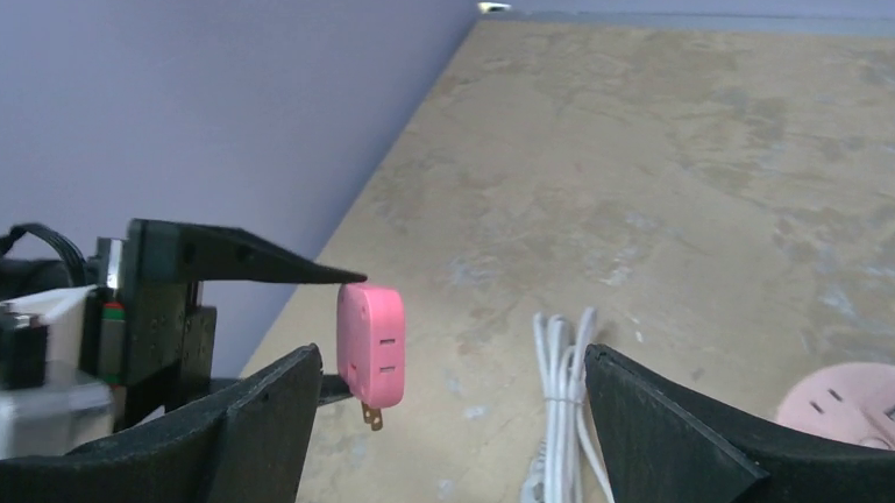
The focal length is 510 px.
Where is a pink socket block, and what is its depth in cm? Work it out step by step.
Location: (369, 304)
Opposite edges: (371, 285), (371, 406)
Span in the image = 406 − 285 = 121 px
Real span ≈ 5.7 cm
Depth = focal length × real span / span in the image = 510 × 5.7 / 121 = 24.0 cm
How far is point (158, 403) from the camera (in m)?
0.22
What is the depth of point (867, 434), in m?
0.29
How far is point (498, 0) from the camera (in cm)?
72.4
